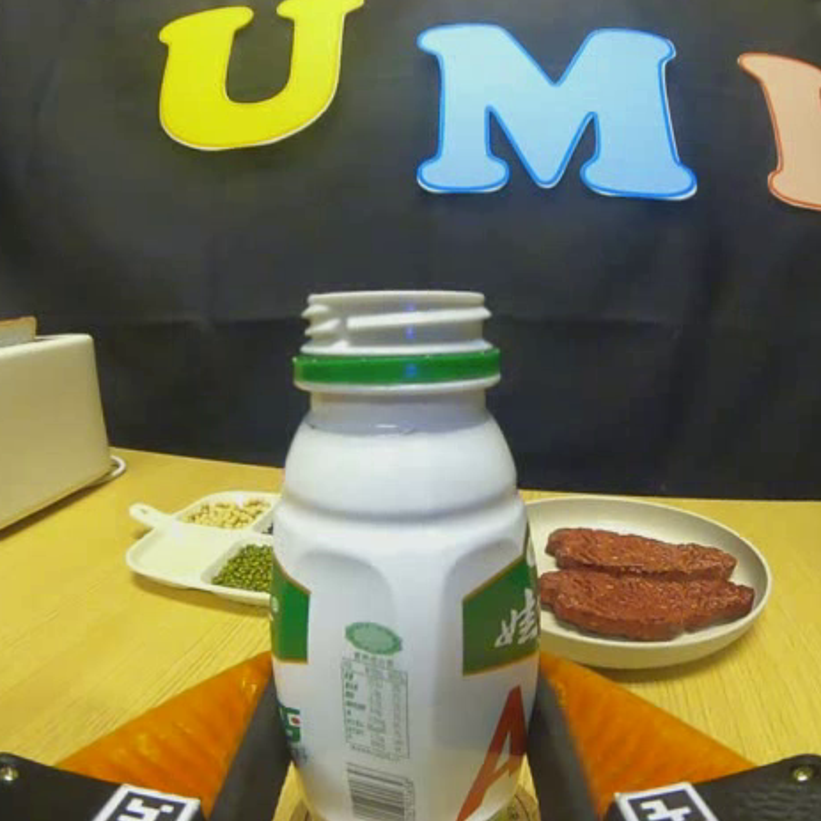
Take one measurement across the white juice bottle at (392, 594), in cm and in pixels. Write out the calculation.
Physical span ≈ 4.9 cm
Edge pixels: (273, 594), (534, 594)
Apparent span = 534 − 273 = 261 px
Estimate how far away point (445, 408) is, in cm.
9.9
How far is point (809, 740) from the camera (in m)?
0.191
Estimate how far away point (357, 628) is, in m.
0.095
